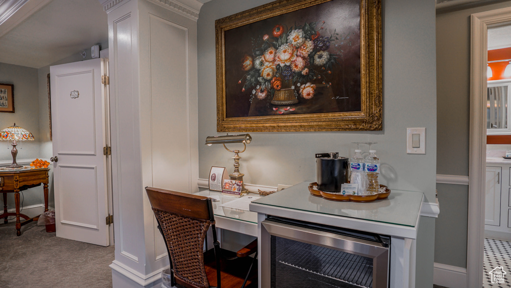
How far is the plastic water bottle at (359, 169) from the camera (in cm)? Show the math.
Edge pixels: (356, 149), (359, 195)
True size ≈ 22.5 cm
Size in the image = √((359 - 356)² + (195 - 149)²) = 46 px
Focal length ≈ 260 px
Distance from the camera = focal length × true size / size in the image = 260 × 22.5 / 46 = 127.2 cm
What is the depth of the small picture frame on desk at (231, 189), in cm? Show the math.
Edge pixels: (222, 186), (241, 189)
True size ≈ 14.7 cm
Size in the image = √((241 - 222)² + (189 - 186)²) = 19 px
Distance from the camera = focal length × true size / size in the image = 260 × 14.7 / 19 = 201.2 cm
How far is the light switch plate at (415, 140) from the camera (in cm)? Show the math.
Edge pixels: (415, 127), (415, 154)
True size ≈ 14.7 cm
Size in the image = 154 - 127 = 27 px
Distance from the camera = focal length × true size / size in the image = 260 × 14.7 / 27 = 141.6 cm
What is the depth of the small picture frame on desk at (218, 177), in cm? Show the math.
Edge pixels: (219, 166), (219, 191)
True size ≈ 19.4 cm
Size in the image = 191 - 166 = 25 px
Distance from the camera = focal length × true size / size in the image = 260 × 19.4 / 25 = 201.8 cm
